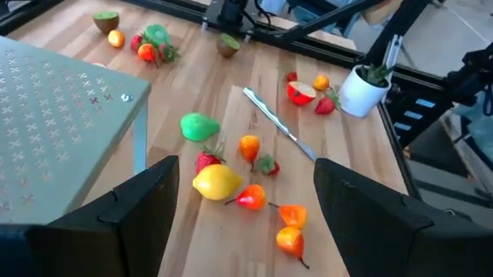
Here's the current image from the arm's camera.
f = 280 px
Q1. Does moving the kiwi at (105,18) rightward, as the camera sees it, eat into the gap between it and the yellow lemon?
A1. yes

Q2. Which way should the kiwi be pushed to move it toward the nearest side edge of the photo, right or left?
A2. left

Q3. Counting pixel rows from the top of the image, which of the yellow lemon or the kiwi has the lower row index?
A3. the kiwi

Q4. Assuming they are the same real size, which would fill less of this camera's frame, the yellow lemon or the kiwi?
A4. the kiwi

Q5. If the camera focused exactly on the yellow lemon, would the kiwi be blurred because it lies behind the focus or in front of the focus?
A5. behind the focus

